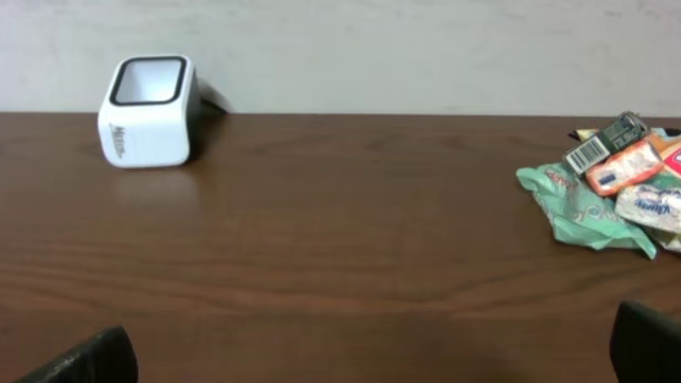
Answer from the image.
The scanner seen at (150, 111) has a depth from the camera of 0.47 meters.
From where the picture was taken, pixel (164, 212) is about 0.43 meters away.
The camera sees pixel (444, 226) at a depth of 0.40 meters.
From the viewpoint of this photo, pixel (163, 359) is 0.30 meters away.
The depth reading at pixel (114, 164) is 0.49 meters.
